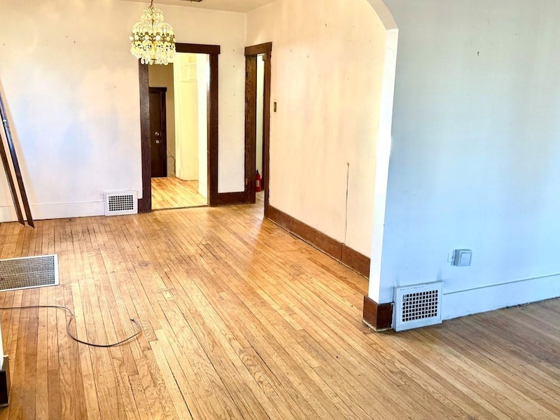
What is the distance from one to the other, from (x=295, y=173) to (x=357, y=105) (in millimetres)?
1425

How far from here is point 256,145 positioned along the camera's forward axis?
7.51m

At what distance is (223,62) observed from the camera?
21.1ft

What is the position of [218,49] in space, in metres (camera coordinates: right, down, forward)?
(-0.83, -2.16, 6.33)

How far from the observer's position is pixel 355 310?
12.0ft

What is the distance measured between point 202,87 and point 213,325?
4.52 m

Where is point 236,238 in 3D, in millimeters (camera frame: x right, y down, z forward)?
(-480, 312, 5343)

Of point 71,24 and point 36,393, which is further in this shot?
point 71,24

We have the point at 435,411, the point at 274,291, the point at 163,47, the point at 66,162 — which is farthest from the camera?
the point at 66,162

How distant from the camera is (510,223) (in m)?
3.58

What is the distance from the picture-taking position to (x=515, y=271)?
12.2 ft

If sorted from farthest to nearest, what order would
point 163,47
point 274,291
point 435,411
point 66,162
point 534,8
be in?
point 66,162 > point 163,47 > point 274,291 > point 534,8 > point 435,411

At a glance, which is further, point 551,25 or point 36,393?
point 551,25

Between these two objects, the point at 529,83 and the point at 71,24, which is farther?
the point at 71,24

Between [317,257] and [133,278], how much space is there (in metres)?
1.78

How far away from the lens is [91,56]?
5682 millimetres

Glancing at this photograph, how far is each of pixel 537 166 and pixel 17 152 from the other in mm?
5386

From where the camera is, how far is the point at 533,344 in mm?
3180

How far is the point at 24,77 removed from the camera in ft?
17.8

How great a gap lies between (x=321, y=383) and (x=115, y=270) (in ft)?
7.72

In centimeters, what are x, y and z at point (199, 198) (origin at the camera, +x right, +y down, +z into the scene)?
(-124, -18, 730)

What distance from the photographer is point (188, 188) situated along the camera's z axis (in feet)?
26.4

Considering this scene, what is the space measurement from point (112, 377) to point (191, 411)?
22.4 inches
